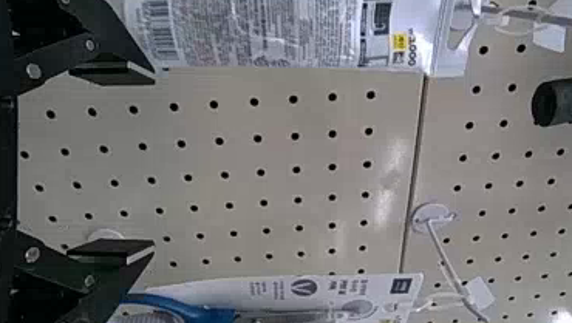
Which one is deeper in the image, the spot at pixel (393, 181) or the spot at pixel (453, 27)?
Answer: the spot at pixel (393, 181)
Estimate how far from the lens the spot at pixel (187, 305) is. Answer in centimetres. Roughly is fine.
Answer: 21 cm
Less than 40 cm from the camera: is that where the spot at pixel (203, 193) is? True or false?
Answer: true
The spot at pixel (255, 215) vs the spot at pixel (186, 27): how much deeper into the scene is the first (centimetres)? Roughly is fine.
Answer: 15 cm
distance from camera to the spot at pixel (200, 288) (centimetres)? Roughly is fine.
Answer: 21 cm
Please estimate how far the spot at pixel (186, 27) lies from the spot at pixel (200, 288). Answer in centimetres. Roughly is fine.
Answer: 15 cm
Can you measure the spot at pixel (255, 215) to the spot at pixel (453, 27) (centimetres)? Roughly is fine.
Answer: 21 cm
